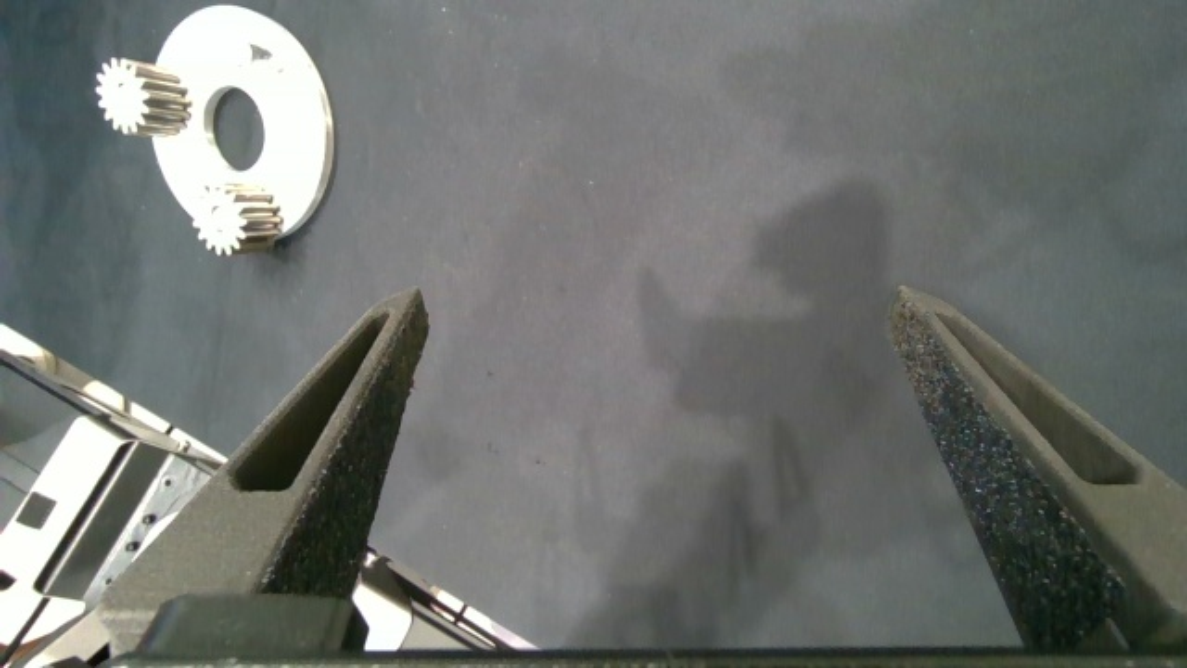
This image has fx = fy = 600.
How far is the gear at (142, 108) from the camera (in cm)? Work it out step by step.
Physical span ≈ 4.1 cm
Edges: (142, 64), (142, 136)
Apparent span = 136 - 64 = 72 px
Distance from the camera = focal length × physical span / apparent span = 600 × 4.1 / 72 = 34.2 cm
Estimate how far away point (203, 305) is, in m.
0.416
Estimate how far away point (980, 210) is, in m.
0.257
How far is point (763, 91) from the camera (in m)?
0.276
